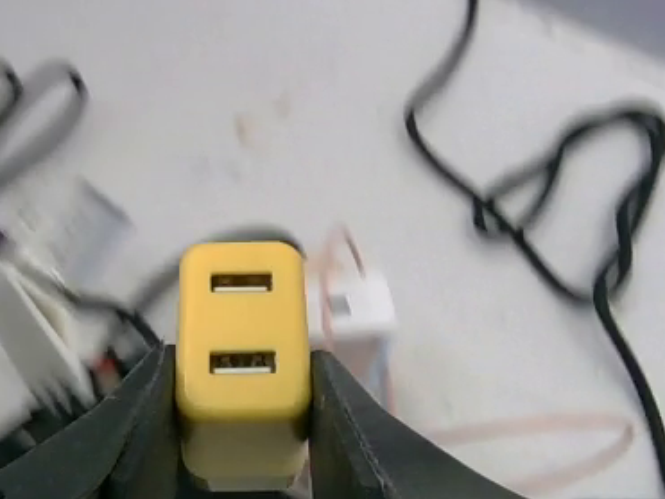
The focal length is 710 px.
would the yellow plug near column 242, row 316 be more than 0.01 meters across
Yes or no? yes
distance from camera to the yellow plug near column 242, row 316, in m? approx. 0.128 meters
